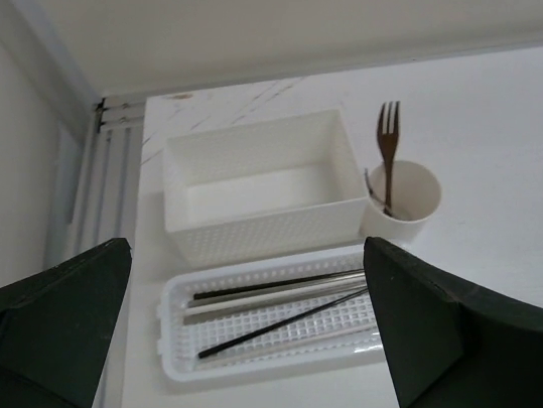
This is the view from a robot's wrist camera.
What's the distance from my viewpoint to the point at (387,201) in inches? 17.0 inches
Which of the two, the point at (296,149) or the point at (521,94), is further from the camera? the point at (521,94)
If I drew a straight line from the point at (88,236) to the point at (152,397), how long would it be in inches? 9.1 inches
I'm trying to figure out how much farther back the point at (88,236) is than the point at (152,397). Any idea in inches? 4.7 inches
